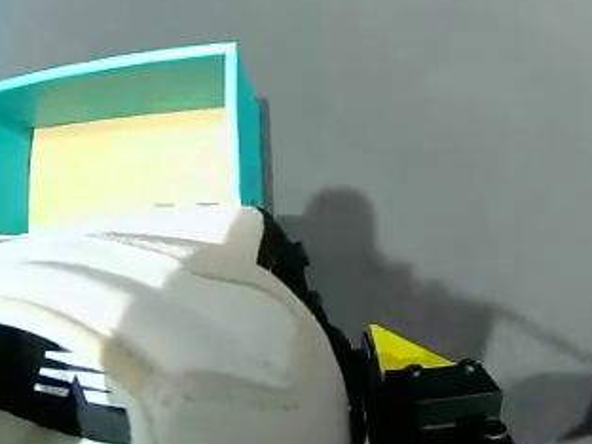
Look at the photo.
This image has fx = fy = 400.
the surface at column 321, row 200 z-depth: 16 inches.
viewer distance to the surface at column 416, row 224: 16 inches.
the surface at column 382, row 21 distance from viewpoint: 16 inches.
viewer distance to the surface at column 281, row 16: 16 inches.
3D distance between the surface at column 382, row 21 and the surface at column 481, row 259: 11 inches.
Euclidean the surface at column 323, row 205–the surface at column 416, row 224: 4 inches.
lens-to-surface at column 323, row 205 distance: 16 inches.
